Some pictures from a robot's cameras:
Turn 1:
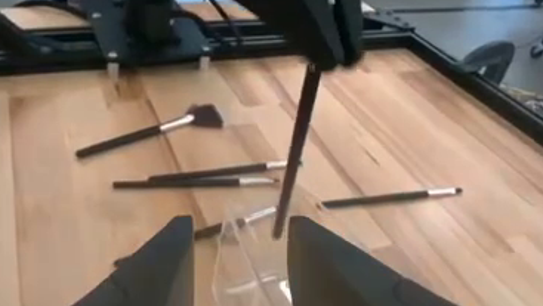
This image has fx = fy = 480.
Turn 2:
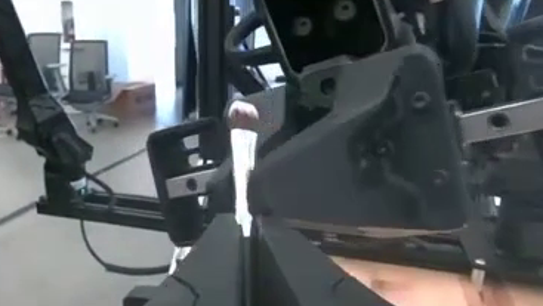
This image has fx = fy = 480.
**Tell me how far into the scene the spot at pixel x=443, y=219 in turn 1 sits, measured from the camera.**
It's roughly 0.42 metres from the lens.

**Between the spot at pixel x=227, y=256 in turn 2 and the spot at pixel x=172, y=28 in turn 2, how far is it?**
About 5.21 metres, straight-line.

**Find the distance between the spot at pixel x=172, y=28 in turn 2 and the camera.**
5.01 metres.

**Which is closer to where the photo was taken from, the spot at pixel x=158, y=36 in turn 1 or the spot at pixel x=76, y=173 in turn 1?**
The closer one is the spot at pixel x=76, y=173 in turn 1.

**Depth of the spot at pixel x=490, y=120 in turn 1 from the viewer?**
I'd say 0.57 metres.

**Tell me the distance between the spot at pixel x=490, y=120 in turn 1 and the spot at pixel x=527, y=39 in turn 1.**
Just about 2.92 metres.

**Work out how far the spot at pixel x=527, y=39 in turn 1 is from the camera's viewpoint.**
About 3.12 metres.

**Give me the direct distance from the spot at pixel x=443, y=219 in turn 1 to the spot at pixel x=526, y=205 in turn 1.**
0.09 metres or so.

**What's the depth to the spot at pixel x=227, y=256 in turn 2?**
Roughly 0.08 metres from the viewpoint.

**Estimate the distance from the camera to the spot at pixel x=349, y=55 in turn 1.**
The spot at pixel x=349, y=55 in turn 1 sits about 0.18 metres away.

